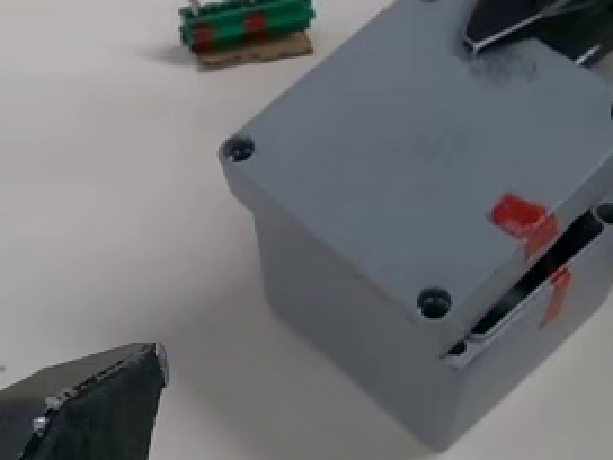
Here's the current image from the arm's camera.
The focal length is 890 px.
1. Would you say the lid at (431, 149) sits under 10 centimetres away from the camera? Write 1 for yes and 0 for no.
0
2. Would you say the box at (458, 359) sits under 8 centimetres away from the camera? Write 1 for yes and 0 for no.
0
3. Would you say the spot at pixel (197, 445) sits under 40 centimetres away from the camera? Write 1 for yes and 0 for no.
1
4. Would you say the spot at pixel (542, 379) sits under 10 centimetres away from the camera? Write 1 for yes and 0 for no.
0
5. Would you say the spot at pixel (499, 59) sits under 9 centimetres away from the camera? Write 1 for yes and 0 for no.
0
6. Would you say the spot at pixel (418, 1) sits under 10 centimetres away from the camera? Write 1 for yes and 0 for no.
0
